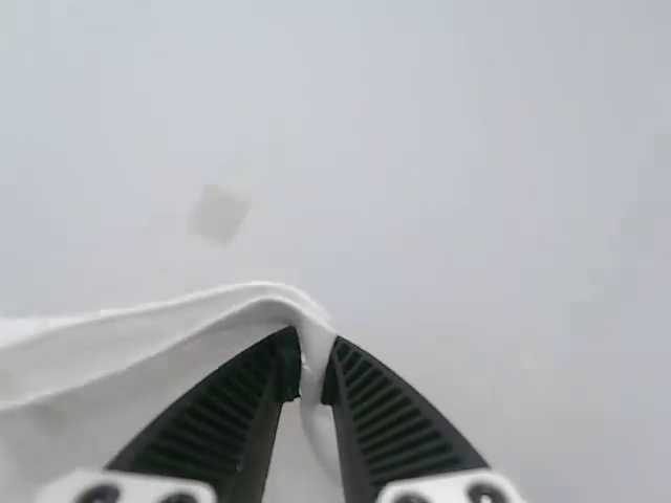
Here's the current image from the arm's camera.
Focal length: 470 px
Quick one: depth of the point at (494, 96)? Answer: Approximately 26.5 cm.
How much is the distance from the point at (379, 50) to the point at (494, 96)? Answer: Approximately 7.0 cm.
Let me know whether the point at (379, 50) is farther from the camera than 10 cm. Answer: Yes.
